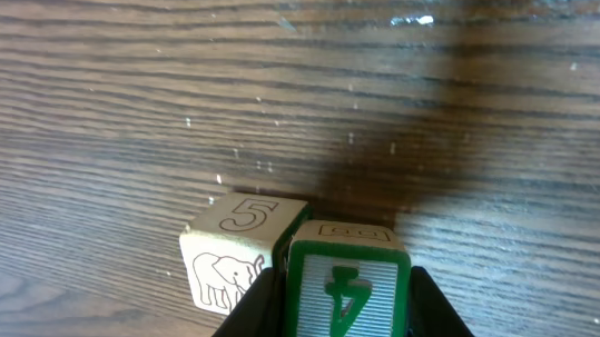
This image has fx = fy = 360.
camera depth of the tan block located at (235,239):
3.7 inches
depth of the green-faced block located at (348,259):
3.2 inches
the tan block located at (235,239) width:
1.5 inches
